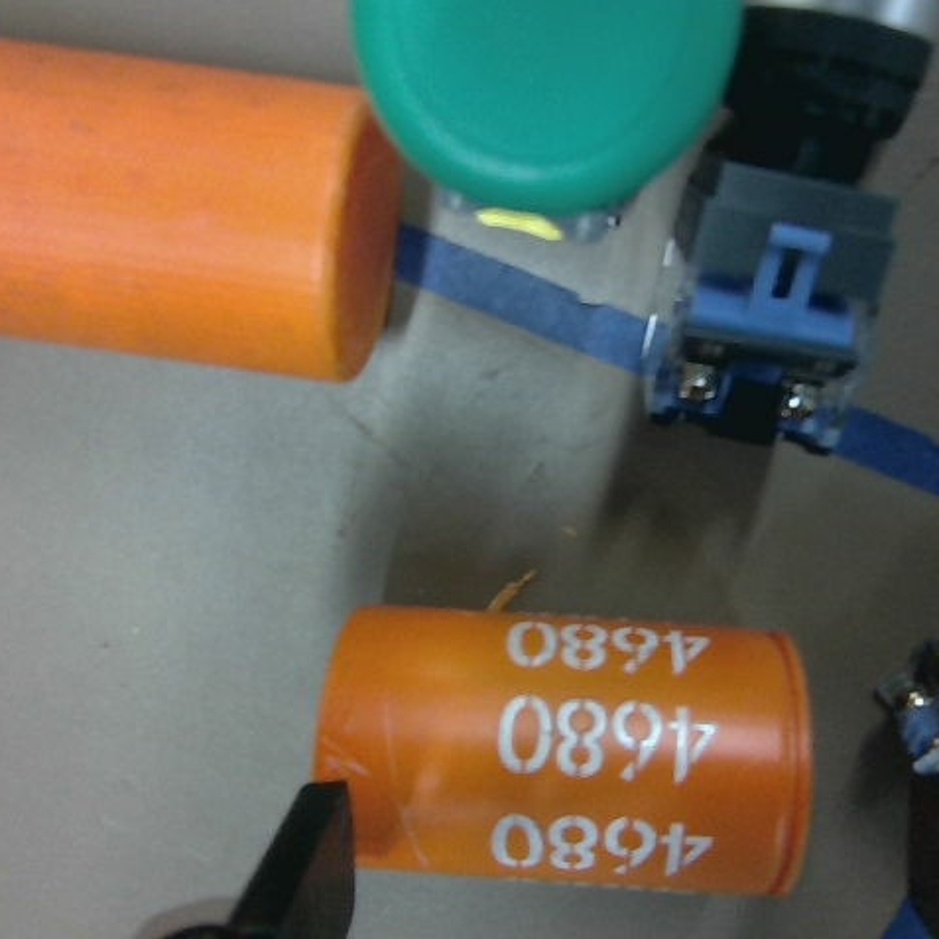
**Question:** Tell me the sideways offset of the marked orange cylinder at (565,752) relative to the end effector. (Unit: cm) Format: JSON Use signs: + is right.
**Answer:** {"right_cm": -1.0}

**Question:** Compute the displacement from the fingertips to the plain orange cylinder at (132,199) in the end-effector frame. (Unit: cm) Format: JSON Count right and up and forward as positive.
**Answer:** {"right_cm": -7.0, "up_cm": 9.8, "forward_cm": -2.5}

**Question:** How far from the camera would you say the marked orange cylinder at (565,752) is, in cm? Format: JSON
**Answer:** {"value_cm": 14.1}

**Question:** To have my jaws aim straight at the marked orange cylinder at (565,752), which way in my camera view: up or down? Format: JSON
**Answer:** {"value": "up"}

